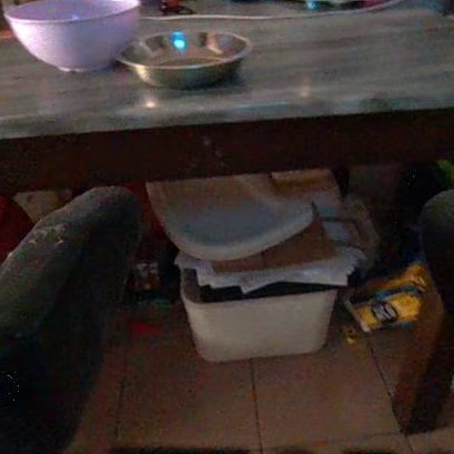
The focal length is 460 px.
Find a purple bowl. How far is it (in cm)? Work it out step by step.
Position in the image: (78, 32)
Edges: (17, 37), (137, 30)
Size in pixels = sqrt((137 - 17)^2 + (37 - 30)^2) = 120 px
Actual size: about 11.8 cm
Distance = focal length * actual size / size in pixels = 460 * 11.8 / 120 = 45.2 cm
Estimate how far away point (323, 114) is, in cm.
42.0
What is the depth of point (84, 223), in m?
0.077
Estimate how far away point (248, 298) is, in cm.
87.1
